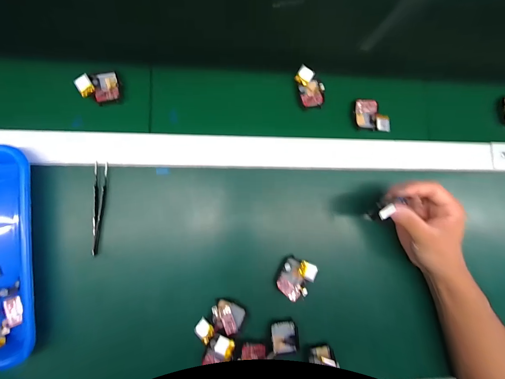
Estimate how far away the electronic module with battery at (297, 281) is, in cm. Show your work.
Edge pixels: (308, 261), (290, 301)
Real span ≈ 5.7 cm
Apparent span = √((308 − 290)² + (301 − 261)²) = 44 px
Focal length ≈ 250 px
Depth = focal length × real span / apparent span = 250 × 5.7 / 44 = 32.4 cm
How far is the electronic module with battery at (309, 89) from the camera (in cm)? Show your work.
Edge pixels: (304, 64), (314, 107)
Real span ≈ 6.3 cm
Apparent span = √((314 − 304)² + (107 − 64)²) = 44 px
Depth = focal length × real span / apparent span = 250 × 6.3 / 44 = 35.8 cm
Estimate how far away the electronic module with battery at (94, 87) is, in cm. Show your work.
Edge pixels: (74, 84), (119, 84)
Real span ≈ 5.9 cm
Apparent span = 119 − 74 = 45 px
Depth = focal length × real span / apparent span = 250 × 5.9 / 45 = 32.8 cm
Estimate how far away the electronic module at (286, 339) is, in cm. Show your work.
Edge pixels: (283, 320), (283, 354)
Real span ≈ 4.4 cm
Apparent span = 354 − 320 = 34 px
Depth = focal length × real span / apparent span = 250 × 4.4 / 34 = 32.4 cm
